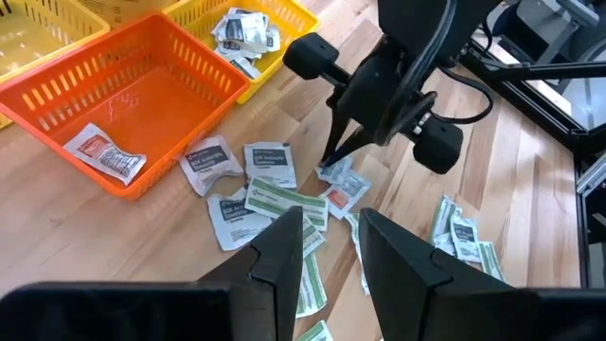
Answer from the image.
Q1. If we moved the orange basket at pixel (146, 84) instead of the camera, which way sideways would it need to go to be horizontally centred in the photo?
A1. right

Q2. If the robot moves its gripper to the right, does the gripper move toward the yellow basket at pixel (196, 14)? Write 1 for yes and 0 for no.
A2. 0

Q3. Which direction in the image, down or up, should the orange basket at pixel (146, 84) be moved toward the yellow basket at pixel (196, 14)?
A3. up

